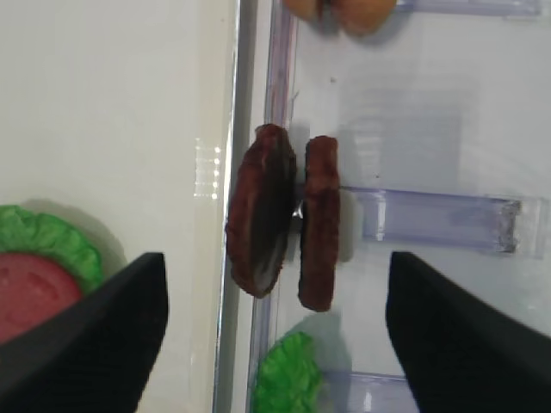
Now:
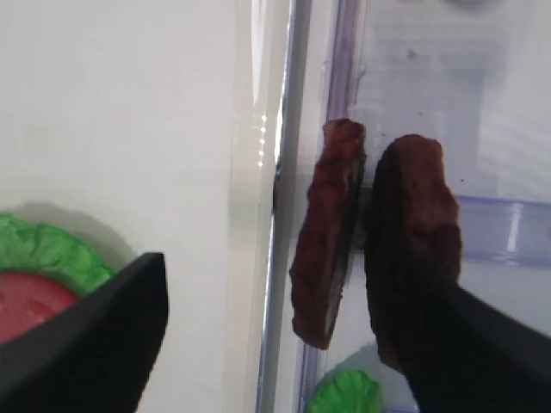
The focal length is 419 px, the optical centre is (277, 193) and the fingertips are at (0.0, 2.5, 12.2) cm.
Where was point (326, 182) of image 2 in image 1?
[249, 164]
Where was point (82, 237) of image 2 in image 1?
[73, 223]
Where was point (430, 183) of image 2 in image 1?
[321, 163]
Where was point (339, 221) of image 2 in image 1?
[257, 189]
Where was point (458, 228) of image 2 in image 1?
[337, 192]
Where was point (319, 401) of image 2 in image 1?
[269, 361]
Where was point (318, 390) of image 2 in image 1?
[269, 353]
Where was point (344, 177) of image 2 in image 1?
[262, 161]
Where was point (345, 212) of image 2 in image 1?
[264, 185]
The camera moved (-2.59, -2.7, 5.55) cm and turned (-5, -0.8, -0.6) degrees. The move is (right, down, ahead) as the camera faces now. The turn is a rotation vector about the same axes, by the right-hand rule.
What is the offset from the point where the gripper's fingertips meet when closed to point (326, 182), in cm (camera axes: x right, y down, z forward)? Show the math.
Same point in image 1: (249, 164)
Lens distortion: small
Without the rotation = (249, 164) rotated by (5, 0.8, 0.6) degrees = (255, 127)
Shift in x = 255 − 326 = -71 px
Pixels from centre = 255 − 277 = -22 px
Depth = (focal length × move right − pixels from centre × move ahead) / shift = (419 × (-2.59) − (-22) × 5.55) / (-71) = (-1085.21 − (-122.1)) / (-71) = -963.11 / (-71) = 13.6 cm
Right of the camera = (x − centre x) × depth / focal length = (326 − 277) × 13.6 / 419 = 1.6 cm
Down from the camera = (y − centre y) × depth / focal length = (182 − 193) × 13.6 / 419 = -0.4 cm
From the fingertips = (right, down, depth) − fingertips = (1.6, -0.4, 13.6) − (0.0, 2.5, 12.2) = (1.6, -2.9, 1.4) cm
Between the fingers? no
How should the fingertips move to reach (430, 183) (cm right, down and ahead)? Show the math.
Same point in image 1: (321, 163)
Lens distortion: small
Without the rotation = (321, 163) rotated by (5, 0.8, 0.6) degrees = (328, 126)
Shift in x = 328 − 430 = -102 px
Pixels from centre = 328 − 277 = 51 px
Depth = (focal length × move right − pixels from centre × move ahead) / shift = (419 × (-2.59) − 51 × 5.55) / (-102) = (-1085.21 − 283.05) / (-102) = -1368.26 / (-102) = 13.4 cm
Right of the camera = (x − centre x) × depth / focal length = (430 − 277) × 13.4 / 419 = 4.9 cm
Down from the camera = (y − centre y) × depth / focal length = (183 − 193) × 13.4 / 419 = -0.3 cm
From the fingertips = (right, down, depth) − fingertips = (4.9, -0.3, 13.4) − (0.0, 2.5, 12.2) = (4.9, -2.8, 1.2) cm
Between the fingers? no
